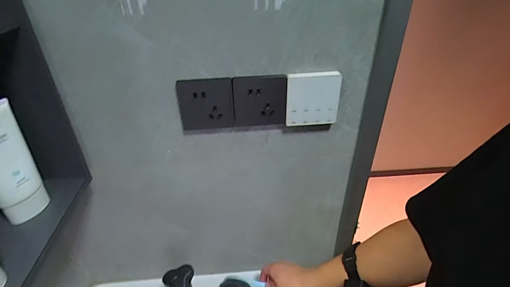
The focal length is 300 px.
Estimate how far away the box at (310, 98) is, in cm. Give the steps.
Edge pixels: (286, 98), (339, 98)
Real span ≈ 8.9 cm
Span in pixels = 339 - 286 = 53 px
Depth = focal length * real span / span in pixels = 300 * 8.9 / 53 = 50.4 cm
